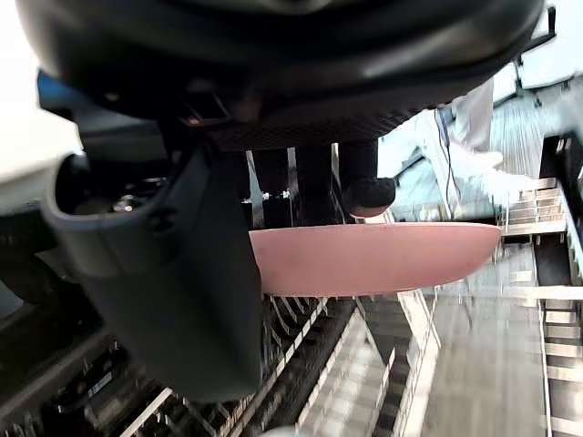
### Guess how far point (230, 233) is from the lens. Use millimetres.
63 millimetres

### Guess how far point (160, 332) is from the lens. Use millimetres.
55 millimetres

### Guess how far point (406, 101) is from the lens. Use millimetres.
57 millimetres

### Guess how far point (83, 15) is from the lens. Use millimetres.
36 millimetres

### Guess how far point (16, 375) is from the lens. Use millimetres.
160 millimetres

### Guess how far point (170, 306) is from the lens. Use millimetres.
52 millimetres

